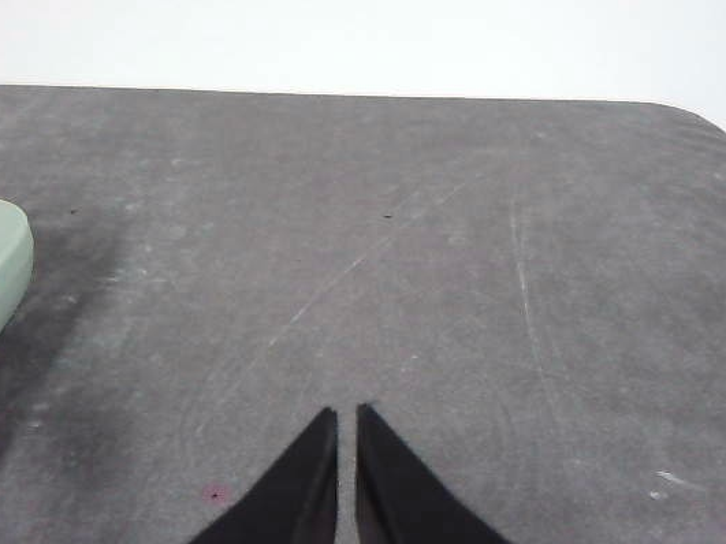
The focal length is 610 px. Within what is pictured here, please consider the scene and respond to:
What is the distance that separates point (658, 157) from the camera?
0.588m

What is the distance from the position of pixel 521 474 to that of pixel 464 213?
24.1cm

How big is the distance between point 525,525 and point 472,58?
0.553 metres

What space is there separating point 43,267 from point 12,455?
14.9 centimetres

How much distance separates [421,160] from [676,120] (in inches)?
12.85

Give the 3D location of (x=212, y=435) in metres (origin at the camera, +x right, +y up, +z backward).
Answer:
(-0.067, -0.072, -0.271)

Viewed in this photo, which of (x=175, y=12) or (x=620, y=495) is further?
(x=175, y=12)

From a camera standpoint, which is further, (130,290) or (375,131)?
(375,131)

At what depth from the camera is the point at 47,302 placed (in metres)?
0.341

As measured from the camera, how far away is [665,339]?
35.1cm

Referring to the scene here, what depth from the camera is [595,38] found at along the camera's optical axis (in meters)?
0.678

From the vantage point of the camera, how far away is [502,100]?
710mm

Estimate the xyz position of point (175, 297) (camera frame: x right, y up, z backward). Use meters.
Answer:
(-0.108, -0.015, -0.353)

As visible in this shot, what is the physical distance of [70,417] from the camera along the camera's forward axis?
0.273 meters

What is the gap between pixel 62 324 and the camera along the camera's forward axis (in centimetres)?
32.6

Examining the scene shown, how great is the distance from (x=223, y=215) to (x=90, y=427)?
0.671 feet

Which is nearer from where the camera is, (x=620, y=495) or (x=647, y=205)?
(x=620, y=495)

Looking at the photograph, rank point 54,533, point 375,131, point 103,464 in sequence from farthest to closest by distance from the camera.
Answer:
1. point 375,131
2. point 103,464
3. point 54,533

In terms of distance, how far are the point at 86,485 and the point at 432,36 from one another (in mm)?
572

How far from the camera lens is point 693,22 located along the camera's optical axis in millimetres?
676

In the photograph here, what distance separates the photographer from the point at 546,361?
0.328 meters

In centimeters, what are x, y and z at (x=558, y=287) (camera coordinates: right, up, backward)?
(12.2, -1.0, -39.0)

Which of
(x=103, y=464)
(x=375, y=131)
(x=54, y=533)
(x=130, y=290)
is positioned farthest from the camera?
(x=375, y=131)
